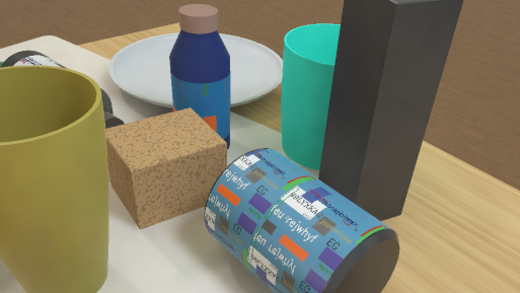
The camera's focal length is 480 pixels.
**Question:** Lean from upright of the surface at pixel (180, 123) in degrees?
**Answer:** 90

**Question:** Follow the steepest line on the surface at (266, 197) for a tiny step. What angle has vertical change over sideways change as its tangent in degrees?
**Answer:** 29

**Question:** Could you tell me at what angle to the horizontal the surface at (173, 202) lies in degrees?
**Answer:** 90

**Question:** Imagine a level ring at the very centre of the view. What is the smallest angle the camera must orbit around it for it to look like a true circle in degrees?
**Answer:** 57

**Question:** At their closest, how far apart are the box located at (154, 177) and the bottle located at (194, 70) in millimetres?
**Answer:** 6

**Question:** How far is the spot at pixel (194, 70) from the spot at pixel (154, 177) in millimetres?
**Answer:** 98

